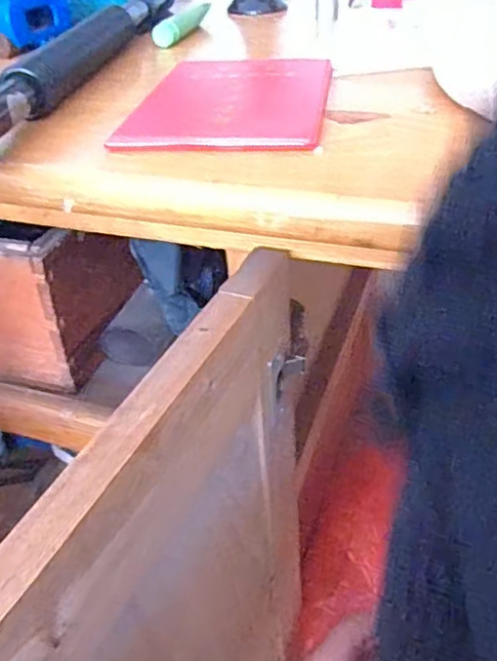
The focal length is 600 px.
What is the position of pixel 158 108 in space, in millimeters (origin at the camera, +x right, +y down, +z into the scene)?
(-60, -149, 402)

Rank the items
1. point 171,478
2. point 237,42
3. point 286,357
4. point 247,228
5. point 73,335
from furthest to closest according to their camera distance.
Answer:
point 237,42 → point 73,335 → point 286,357 → point 247,228 → point 171,478

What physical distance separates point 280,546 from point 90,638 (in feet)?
0.956

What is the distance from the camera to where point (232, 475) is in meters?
0.378

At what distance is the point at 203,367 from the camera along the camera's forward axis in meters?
0.292

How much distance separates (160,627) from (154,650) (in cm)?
1.2

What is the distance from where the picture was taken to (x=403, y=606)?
0.802 feet

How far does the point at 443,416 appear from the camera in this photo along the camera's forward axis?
228 millimetres

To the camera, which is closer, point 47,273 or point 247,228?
point 247,228

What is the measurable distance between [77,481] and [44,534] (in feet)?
0.078

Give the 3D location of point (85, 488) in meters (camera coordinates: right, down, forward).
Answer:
(-0.063, 0.062, 0.234)

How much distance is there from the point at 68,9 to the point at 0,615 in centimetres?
57.0

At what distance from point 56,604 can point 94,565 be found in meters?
0.021

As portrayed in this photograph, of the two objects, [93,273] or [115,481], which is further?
[93,273]

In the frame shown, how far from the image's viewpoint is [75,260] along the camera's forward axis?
529 mm

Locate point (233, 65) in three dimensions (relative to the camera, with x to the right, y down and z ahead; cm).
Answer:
(-1.2, -21.1, 47.8)

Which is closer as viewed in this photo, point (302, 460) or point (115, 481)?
point (115, 481)

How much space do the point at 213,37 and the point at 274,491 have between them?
1.668 feet

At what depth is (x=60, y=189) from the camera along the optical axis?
36.0cm

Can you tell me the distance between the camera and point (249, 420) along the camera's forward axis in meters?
0.378

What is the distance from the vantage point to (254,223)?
0.320 m

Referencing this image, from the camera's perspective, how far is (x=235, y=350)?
323mm

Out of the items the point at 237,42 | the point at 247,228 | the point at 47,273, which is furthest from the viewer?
the point at 237,42
